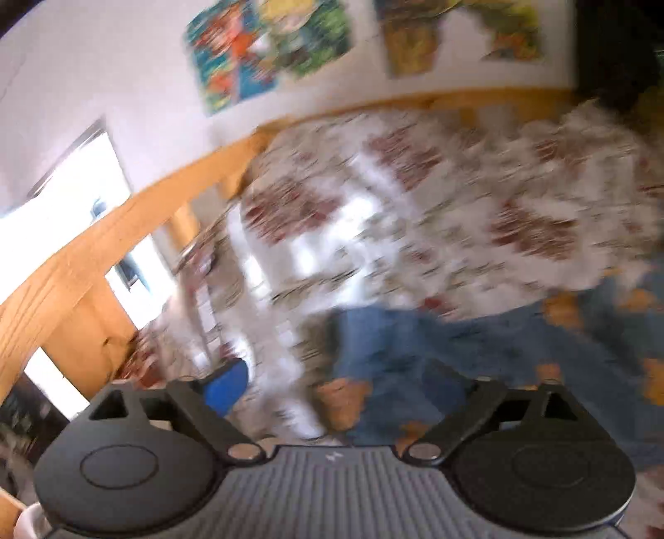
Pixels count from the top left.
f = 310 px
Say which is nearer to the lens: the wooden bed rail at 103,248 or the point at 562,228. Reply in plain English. Comparing the wooden bed rail at 103,248 and the point at 562,228, the smaller distance from the camera belongs to the wooden bed rail at 103,248.
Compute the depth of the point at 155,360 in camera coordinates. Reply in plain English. The point at 155,360 sits 20.1 centimetres from the camera.
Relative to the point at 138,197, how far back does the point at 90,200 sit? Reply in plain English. The depth of the point at 90,200 minus the depth of the point at 138,197 comes out to 69.5 centimetres.
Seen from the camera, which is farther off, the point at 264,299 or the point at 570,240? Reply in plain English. Ranking the point at 264,299 and the point at 570,240 by depth, the farther comes out as the point at 570,240.
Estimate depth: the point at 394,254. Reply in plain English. In camera coordinates, the point at 394,254 has a depth of 38.3 centimetres.
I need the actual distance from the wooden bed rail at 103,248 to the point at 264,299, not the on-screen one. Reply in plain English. The distance from the wooden bed rail at 103,248 to the point at 264,299 is 20.1 centimetres.
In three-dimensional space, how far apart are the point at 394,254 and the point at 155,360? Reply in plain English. In the real scene, the point at 394,254 and the point at 155,360 are separated by 29.6 centimetres, point to point.
